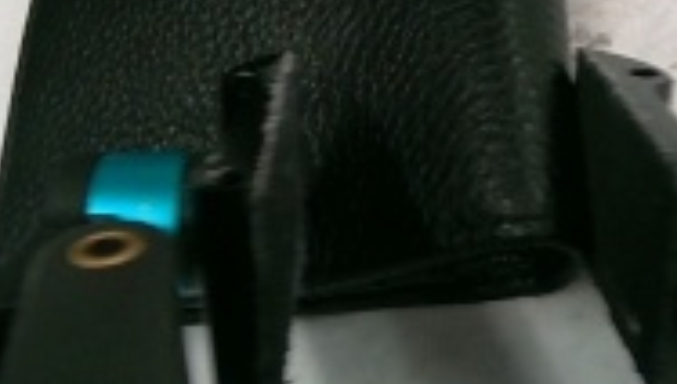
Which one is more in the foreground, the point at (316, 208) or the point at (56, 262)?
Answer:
point at (56, 262)
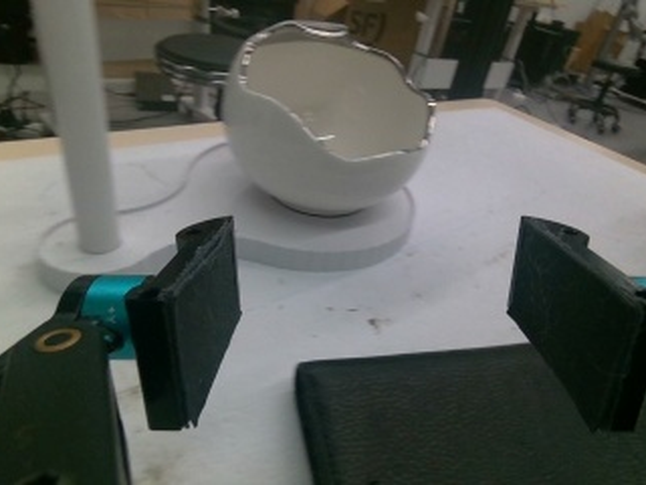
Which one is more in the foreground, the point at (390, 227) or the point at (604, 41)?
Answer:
point at (390, 227)
